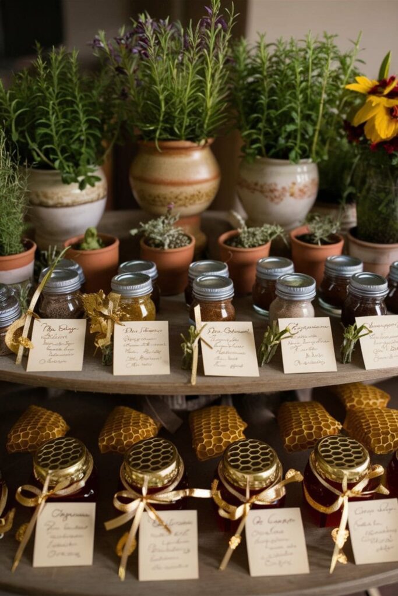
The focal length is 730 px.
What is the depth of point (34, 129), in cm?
96.6
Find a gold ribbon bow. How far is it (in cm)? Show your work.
Position in the image: (344, 503)
Edge pixels: (330, 571), (373, 465)
Size in pixels = √((373 - 330)² + (571 - 465)²) = 114 px
Actual size ≈ 12.5 cm
Distance = focal length · actual size / size in pixels = 730 · 12.5 / 114 = 80.0 cm
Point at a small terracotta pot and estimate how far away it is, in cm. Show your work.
Position in the image: (242, 262)
Edge pixels: (231, 230), (249, 293)
Size in pixels = √((249 - 231)² + (293 - 230)²) = 66 px
Actual size ≈ 8.4 cm
Distance = focal length · actual size / size in pixels = 730 · 8.4 / 66 = 92.9 cm
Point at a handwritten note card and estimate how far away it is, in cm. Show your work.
Position in the image: (169, 547)
Edge pixels: (157, 579), (181, 511)
Size in pixels = √((181 - 157)² + (579 - 511)²) = 72 px
Actual size ≈ 7.9 cm
Distance = focal length · actual size / size in pixels = 730 · 7.9 / 72 = 80.1 cm
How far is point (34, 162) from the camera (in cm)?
96.4
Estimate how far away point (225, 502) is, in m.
0.815
